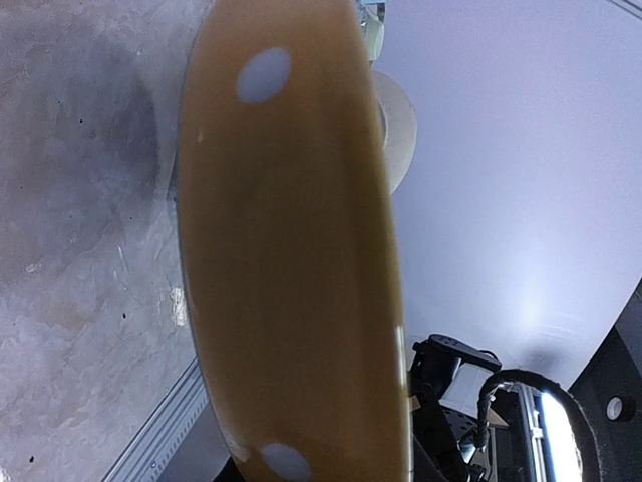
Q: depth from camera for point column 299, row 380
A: about 5.4cm
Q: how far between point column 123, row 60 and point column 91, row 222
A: about 11.8cm
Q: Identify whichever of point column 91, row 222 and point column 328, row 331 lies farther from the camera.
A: point column 91, row 222
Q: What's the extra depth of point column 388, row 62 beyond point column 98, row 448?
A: about 38.2cm
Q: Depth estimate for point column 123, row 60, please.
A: about 20.0cm
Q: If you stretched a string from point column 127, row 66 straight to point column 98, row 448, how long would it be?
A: about 34.9cm
